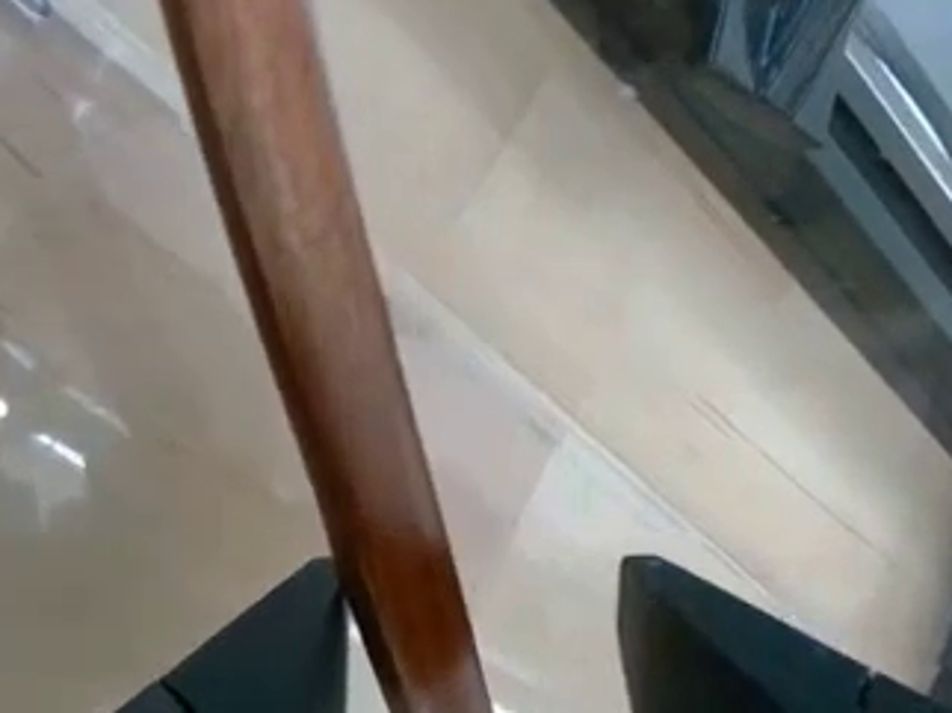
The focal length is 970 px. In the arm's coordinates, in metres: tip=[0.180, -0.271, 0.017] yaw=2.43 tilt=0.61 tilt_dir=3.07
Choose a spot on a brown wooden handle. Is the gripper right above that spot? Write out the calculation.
Brown wooden handle: at (400, 625)
Where the gripper would land: (390, 577)
Offset right in the picture ≈ -0.016 m
Offset up in the picture ≈ 0.000 m
Picture right, in the arm's axes = (cos(yaw), sin(yaw)) = (cos(2.43), sin(2.43)) = (-0.757, 0.653)
Picture up, in the arm's axes = (-sin(yaw), cos(yaw)) = (-0.653, -0.757)
Move = offset right × picture right + offset up × picture up = -0.016 × (-0.757, 0.653) + 0.000 × (-0.653, -0.757) = (0.012, -0.010) m
Target = tip + move = (0.180, -0.271) + (0.012, -0.010) = (0.192, -0.281) m
Length of the move = √(0.012² + (-0.010)²) = 0.016 m
Lined up (within 0.02 m)? 0.016 < 0.02, so yes
